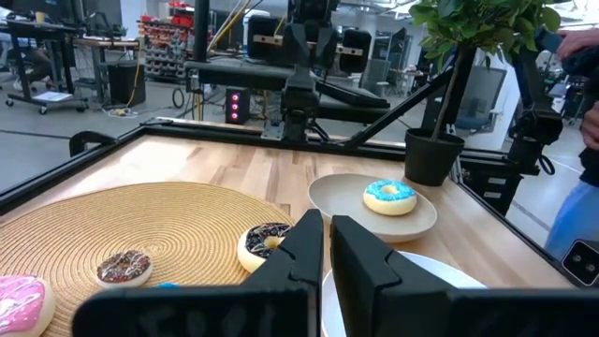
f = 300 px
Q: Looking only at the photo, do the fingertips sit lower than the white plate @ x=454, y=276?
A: No.
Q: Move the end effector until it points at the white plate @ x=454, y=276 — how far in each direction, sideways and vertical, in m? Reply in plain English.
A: You'd go 0.181 meters to the right and 0.199 meters down.
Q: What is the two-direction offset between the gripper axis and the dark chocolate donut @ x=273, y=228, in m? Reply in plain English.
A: 0.046 meters to the left and 0.137 meters down, then it's aligned.
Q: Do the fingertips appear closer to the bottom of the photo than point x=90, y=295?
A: No.
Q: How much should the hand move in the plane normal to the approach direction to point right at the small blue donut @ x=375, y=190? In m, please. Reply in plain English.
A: To center the small blue donut @ x=375, y=190 on the tool axis, the gripper moves 0.113 meters to the right and 0.151 meters down.
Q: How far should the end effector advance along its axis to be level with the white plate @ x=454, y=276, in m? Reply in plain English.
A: Roughly 0.215 meters ahead of the tips.
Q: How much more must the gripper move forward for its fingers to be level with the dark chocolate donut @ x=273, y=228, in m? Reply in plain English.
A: Approx. 0.227 meters.
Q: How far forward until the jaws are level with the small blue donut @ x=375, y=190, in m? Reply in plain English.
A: I'd say 0.377 meters.
